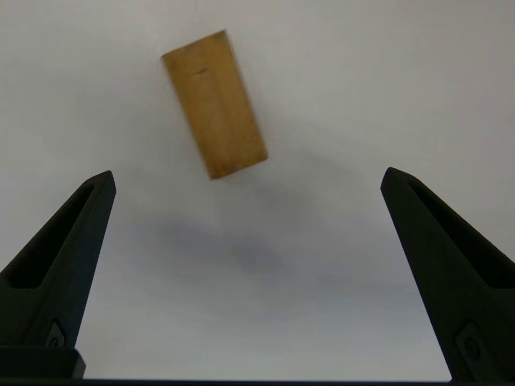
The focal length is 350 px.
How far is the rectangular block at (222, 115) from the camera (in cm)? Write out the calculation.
Physical size: about 5.5 cm
Edges: (193, 43), (243, 168)
Size in the image = sqrt((243 - 193)^2 + (168 - 43)^2) = 135 px
Distance = focal length * physical size / size in the image = 350 * 5.5 / 135 = 14.3 cm
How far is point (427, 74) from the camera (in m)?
0.185
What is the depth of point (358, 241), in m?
0.209
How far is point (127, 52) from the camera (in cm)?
16.8
